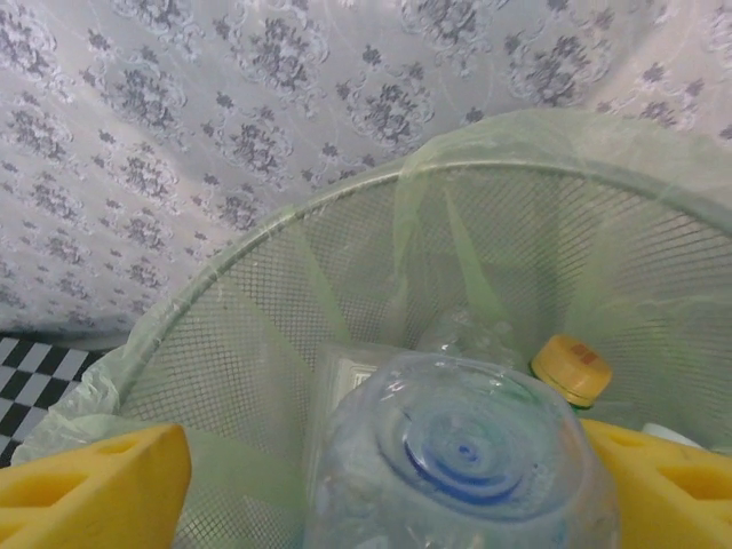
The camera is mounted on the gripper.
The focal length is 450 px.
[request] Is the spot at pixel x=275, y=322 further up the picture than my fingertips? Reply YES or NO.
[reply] YES
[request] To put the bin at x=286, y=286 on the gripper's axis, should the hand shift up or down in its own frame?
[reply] Down
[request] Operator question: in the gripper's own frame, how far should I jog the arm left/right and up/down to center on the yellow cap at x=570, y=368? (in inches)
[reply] 3.4 in to the right; 1.8 in down
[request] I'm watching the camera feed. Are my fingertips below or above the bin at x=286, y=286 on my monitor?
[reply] Below
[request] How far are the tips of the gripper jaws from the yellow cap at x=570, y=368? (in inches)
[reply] Approx. 5.1 in
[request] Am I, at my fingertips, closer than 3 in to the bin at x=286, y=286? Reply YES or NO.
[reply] NO
